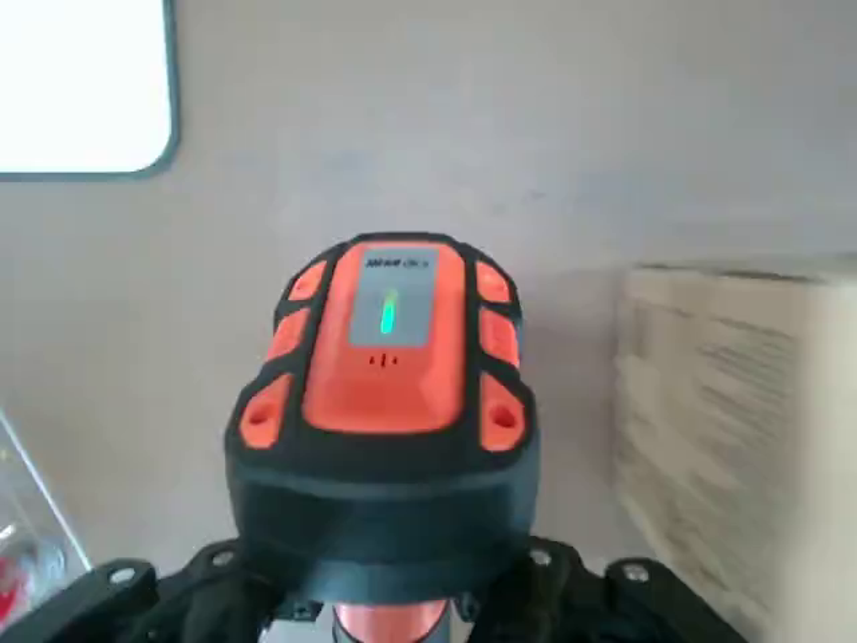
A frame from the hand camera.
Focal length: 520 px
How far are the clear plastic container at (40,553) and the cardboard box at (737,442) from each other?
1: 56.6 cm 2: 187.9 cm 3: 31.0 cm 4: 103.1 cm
1

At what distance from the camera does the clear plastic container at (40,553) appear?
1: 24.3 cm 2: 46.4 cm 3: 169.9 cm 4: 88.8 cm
2

